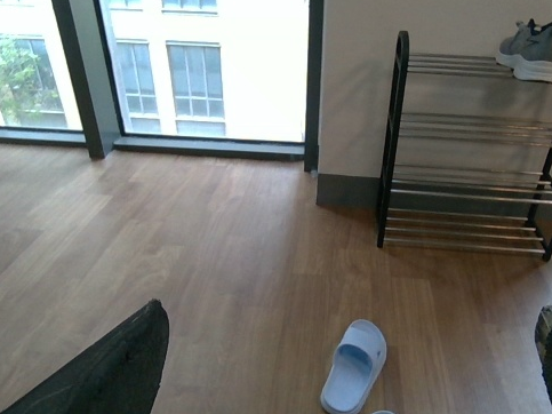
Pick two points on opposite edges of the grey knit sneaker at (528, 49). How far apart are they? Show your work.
True size: about 13.7 cm
Edge pixels: (524, 80), (532, 19)
Size in the image = sqrt((532 - 524)^2 + (80 - 19)^2) = 62 px
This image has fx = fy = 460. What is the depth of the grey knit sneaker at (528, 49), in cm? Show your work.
Depth = focal length * true size / size in the image = 460 * 13.7 / 62 = 101.6 cm
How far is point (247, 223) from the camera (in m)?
1.25
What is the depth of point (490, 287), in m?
1.02
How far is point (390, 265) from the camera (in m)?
1.09
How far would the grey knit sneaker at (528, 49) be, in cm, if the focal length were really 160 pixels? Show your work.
Depth = focal length * true size / size in the image = 160 * 13.7 / 62 = 35.4 cm
